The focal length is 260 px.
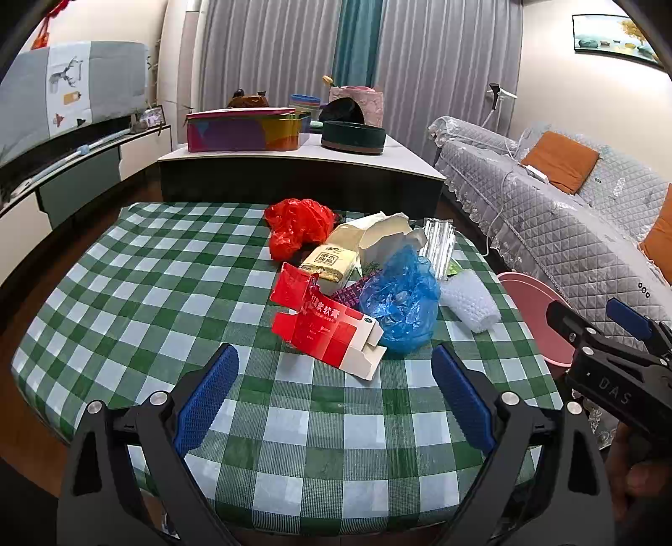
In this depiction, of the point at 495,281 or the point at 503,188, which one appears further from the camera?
the point at 503,188

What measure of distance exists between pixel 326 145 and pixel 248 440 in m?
0.527

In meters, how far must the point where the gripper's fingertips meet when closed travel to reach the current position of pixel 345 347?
0.096

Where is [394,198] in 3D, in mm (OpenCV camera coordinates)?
(109, -142, 464)

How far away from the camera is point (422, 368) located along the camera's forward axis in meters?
0.225

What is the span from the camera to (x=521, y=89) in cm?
143.5

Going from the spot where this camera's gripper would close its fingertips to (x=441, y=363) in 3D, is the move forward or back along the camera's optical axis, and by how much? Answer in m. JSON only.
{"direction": "back", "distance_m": 0.032}

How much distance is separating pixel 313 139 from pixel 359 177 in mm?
260

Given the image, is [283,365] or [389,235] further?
[389,235]

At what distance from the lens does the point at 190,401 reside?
0.066 m

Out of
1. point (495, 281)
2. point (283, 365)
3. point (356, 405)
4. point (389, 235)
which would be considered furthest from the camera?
point (495, 281)

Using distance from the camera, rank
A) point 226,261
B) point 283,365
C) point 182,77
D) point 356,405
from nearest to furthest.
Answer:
1. point 356,405
2. point 283,365
3. point 226,261
4. point 182,77

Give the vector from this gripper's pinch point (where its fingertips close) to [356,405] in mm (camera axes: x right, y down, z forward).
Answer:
(17, 73, 61)

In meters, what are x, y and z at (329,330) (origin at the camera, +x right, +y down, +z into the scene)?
(-0.006, 0.051, 0.231)

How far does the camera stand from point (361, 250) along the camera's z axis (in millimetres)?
272

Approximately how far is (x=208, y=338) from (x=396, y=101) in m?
2.289

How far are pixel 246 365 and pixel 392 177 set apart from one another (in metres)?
0.389

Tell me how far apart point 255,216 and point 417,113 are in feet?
6.866

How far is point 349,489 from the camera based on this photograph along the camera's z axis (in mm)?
133

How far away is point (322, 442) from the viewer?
163 mm

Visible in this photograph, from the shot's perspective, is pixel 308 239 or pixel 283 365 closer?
pixel 283 365

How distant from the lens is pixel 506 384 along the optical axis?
0.210 metres

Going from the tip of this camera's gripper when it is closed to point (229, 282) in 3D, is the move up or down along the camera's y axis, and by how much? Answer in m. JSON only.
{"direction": "up", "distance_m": 0.024}

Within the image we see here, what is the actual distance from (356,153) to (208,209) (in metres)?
0.315

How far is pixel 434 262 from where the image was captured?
31.5cm

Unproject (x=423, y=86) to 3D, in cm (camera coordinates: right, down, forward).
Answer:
(74.4, -160.1, 169.4)

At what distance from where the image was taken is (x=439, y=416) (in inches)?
7.27
